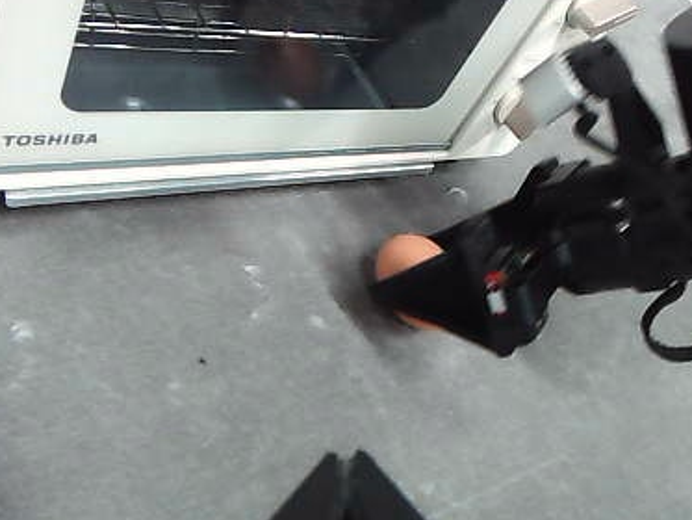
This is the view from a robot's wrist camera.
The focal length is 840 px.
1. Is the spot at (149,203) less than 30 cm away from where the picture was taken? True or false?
False
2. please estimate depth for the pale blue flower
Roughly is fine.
I'd need a view that shows the pale blue flower, and this one doesn't.
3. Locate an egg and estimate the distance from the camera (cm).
(403,253), 47 cm
